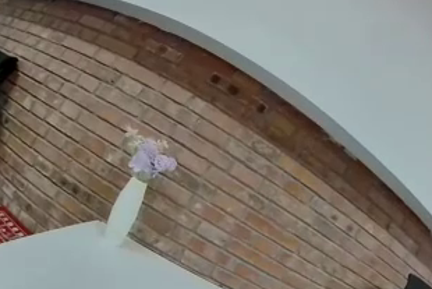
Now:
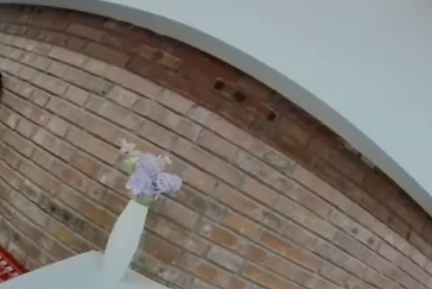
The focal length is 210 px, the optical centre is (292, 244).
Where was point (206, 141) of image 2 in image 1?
[202, 129]
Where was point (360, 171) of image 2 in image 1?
[342, 162]
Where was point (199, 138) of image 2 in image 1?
[196, 126]
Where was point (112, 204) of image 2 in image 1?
[116, 180]
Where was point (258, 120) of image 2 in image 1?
[249, 112]
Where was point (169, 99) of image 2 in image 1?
[170, 90]
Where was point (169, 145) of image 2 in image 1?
[168, 131]
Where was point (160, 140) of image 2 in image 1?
[161, 126]
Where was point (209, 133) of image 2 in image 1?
[205, 121]
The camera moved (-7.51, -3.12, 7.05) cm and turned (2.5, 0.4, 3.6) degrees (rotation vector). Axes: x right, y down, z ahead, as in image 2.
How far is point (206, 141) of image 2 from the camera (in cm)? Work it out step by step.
Match in image 1: (202, 129)
Lens distortion: too large to triangulate
Depth ≈ 57.7 cm
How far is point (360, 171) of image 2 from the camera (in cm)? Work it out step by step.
Match in image 1: (342, 162)
Lens distortion: too large to triangulate
Depth ≈ 72.6 cm
